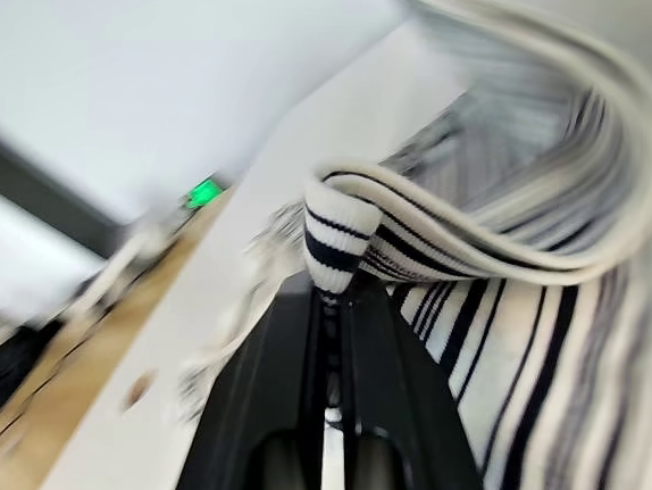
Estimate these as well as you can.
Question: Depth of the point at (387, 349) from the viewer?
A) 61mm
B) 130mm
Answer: A

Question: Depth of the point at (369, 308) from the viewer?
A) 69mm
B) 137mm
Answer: A

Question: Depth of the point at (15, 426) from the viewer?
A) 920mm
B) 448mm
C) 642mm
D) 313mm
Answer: C

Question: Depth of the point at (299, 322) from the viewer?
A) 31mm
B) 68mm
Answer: B

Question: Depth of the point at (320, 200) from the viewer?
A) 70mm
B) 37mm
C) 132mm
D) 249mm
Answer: A

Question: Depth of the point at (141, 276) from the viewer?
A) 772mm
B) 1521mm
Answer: A

